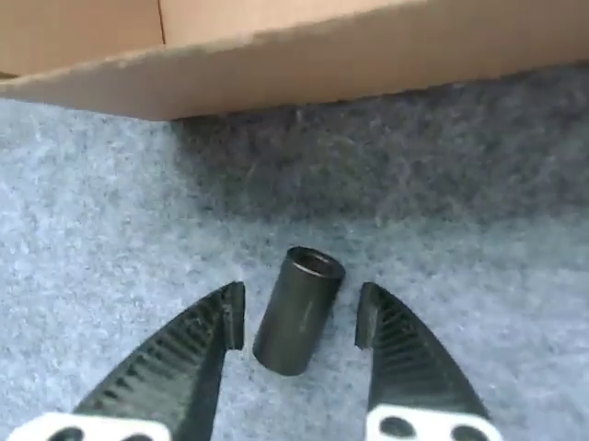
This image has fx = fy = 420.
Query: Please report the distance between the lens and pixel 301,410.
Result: From where the picture was taken, pixel 301,410 is about 0.148 meters away.
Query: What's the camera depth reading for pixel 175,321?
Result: Relative to the camera, pixel 175,321 sits at a depth of 0.107 meters.
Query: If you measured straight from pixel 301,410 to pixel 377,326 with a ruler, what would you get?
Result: The distance separating pixel 301,410 and pixel 377,326 is roughly 0.060 meters.
